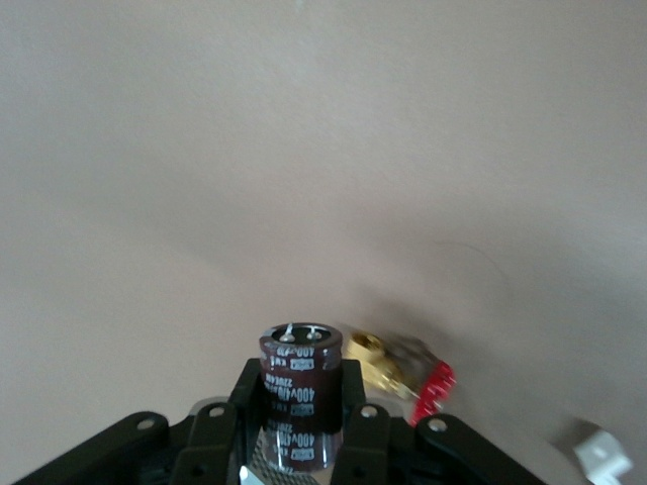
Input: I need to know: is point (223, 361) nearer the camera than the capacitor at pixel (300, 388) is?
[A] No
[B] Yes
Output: A
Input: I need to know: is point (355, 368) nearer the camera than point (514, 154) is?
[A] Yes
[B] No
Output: A
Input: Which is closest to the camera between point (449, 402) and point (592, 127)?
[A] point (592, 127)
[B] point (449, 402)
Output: A
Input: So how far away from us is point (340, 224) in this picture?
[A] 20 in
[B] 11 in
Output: B
